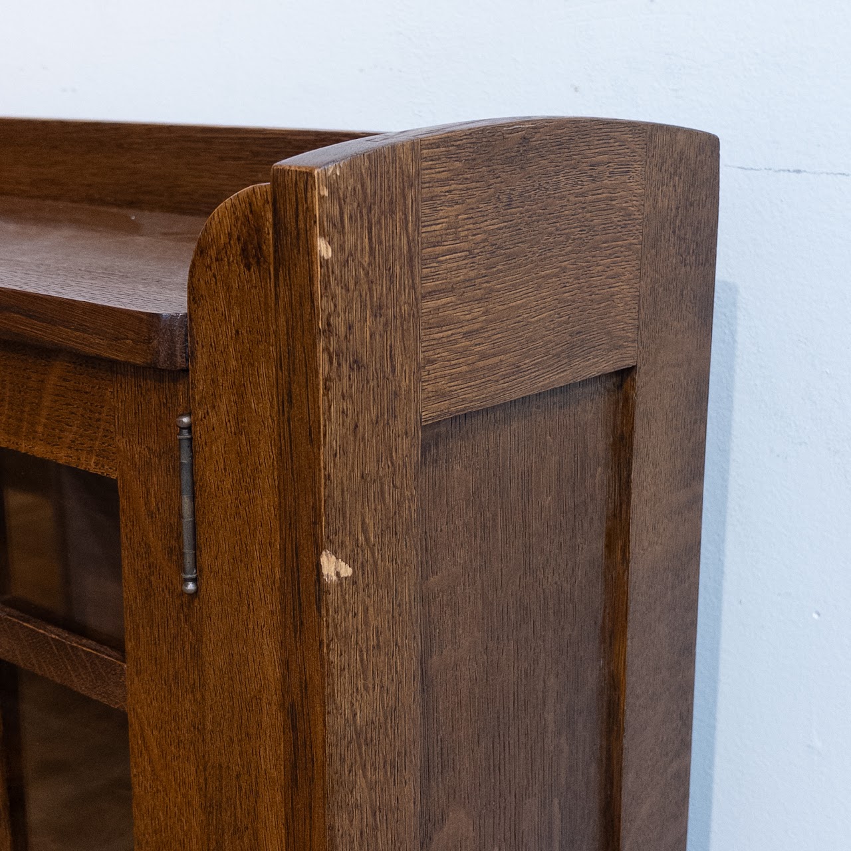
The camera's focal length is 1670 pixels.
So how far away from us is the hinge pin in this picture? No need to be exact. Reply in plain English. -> It's about 764 millimeters away.
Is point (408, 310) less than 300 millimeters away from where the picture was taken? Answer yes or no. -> No.
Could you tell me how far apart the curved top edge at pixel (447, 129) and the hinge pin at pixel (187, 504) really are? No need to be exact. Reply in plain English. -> Approximately 207 millimeters.
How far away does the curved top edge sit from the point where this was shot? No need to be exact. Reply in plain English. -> Looks like 746 millimeters.
